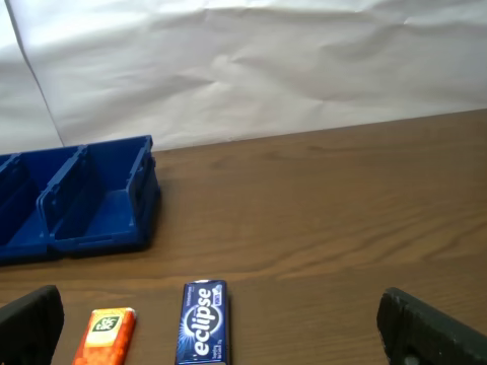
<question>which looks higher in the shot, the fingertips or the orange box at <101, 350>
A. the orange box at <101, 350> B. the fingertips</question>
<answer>B</answer>
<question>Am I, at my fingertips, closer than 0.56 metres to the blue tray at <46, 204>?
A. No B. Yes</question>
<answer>B</answer>
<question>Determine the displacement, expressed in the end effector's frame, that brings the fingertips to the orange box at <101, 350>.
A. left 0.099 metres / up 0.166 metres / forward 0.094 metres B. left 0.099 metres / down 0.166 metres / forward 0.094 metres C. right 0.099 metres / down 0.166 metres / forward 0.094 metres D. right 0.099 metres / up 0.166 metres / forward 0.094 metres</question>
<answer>B</answer>
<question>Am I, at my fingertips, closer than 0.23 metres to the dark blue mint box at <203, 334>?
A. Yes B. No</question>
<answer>A</answer>
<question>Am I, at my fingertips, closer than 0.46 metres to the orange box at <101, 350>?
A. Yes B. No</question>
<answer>A</answer>
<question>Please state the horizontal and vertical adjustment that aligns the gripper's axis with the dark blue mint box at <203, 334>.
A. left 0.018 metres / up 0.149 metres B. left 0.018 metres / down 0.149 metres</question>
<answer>B</answer>
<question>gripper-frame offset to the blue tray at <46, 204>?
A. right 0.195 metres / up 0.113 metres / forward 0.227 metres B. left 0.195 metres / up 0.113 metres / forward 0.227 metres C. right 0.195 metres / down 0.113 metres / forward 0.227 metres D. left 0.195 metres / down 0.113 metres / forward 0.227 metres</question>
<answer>D</answer>
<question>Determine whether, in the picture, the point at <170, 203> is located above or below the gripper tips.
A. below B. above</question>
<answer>B</answer>
